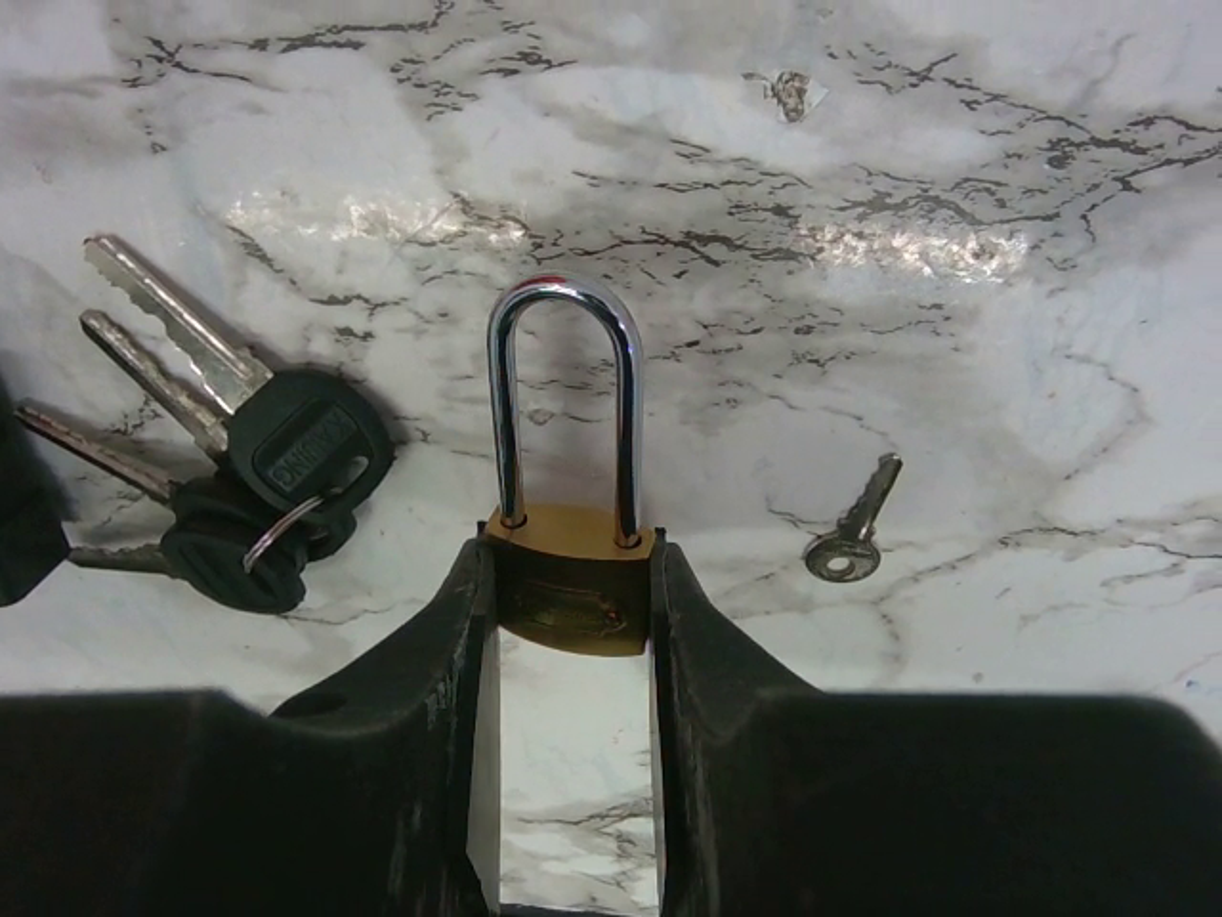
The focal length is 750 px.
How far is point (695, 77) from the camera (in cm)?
10.8
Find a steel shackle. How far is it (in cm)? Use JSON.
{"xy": [587, 295], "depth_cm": 10.7}
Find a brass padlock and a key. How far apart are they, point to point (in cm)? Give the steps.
Brass padlock: pixel (569, 562), depth ≈ 12.9 cm
Key: pixel (842, 554), depth ≈ 16.1 cm
Difference across the image ≈ 5.7 cm
Depth difference = 16.1 − 12.9 = 3.2 cm
Straight-line distance = √(difference across the image² + depth difference²) = √(5.7² + 3.2²) = 6.5 cm
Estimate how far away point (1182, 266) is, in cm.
11.9
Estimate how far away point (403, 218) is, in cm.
12.3
